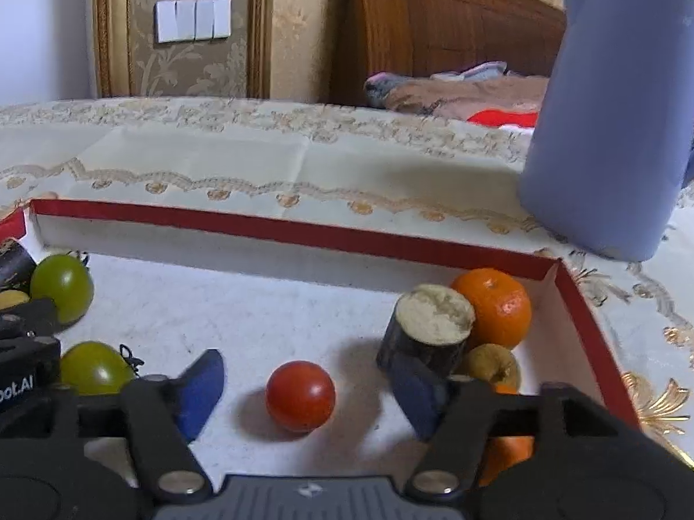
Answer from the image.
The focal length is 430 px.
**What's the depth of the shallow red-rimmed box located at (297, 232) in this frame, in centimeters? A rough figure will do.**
22cm or so.

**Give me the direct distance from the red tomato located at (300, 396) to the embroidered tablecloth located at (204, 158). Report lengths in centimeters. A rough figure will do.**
About 28cm apart.

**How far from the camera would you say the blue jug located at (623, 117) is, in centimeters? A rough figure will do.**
Approximately 25cm.

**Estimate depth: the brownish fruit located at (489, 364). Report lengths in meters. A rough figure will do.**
Somewhere near 0.16m.

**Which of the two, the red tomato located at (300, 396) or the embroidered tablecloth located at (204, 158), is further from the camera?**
Looks like the embroidered tablecloth.

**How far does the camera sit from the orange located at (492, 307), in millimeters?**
Looks like 176mm.

